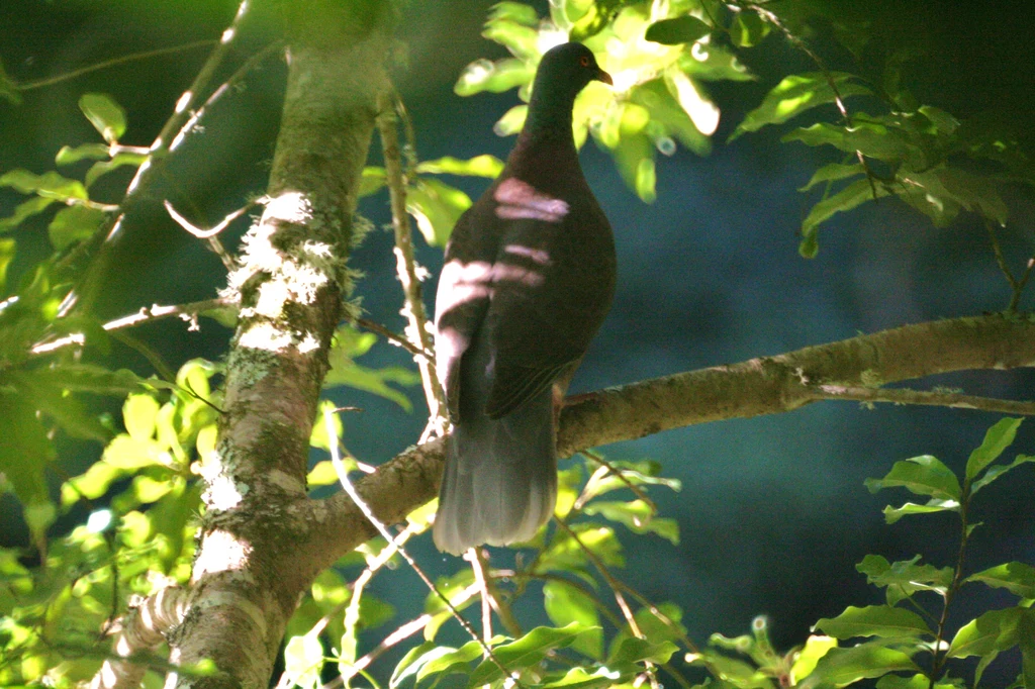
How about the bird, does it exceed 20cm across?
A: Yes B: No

B

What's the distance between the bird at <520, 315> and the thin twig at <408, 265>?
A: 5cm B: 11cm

B

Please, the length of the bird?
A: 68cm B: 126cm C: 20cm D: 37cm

D

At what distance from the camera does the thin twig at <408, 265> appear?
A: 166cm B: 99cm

B

